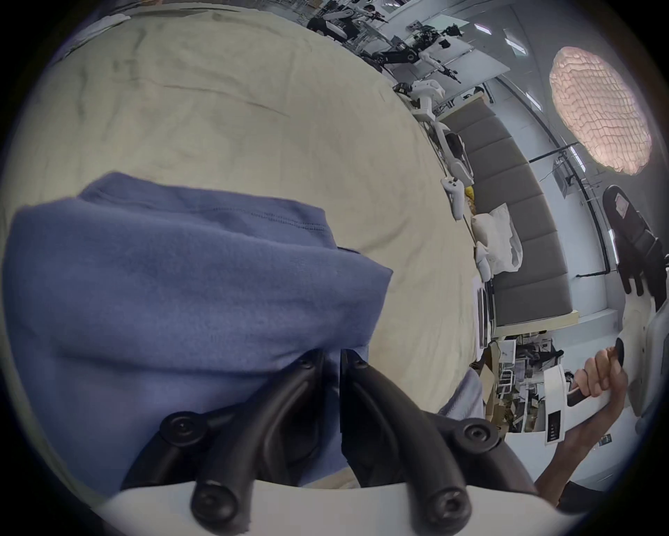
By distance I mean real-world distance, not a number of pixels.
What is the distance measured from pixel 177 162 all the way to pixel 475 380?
20.60 inches

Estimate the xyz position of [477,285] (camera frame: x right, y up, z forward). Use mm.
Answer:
(392, -46, 452)

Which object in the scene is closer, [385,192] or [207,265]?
[207,265]

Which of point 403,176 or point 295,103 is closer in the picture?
point 295,103

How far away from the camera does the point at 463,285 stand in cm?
36.2

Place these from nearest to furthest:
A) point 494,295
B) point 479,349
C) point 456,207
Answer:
point 479,349 → point 456,207 → point 494,295

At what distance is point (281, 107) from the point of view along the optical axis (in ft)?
0.52

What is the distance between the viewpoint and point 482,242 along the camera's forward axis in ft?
1.84

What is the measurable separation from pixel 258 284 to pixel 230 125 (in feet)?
0.45

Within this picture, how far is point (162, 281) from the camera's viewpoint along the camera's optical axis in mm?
69

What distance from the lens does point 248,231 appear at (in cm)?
11.4

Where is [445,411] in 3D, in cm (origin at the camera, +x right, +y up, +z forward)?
(16.8, -21.7, 21.9)

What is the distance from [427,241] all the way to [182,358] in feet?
1.03

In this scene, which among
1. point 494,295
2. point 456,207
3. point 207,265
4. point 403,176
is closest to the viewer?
point 207,265

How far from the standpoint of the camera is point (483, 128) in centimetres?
61.4

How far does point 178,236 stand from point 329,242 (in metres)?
0.11

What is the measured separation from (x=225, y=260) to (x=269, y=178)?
0.08 meters

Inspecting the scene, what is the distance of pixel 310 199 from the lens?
0.16 metres

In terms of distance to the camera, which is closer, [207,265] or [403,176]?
[207,265]

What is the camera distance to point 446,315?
0.893 feet

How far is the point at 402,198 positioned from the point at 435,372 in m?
0.25

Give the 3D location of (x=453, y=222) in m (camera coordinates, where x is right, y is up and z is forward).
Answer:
(0.292, 0.115, 0.422)

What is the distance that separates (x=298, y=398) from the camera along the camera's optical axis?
0.228 ft
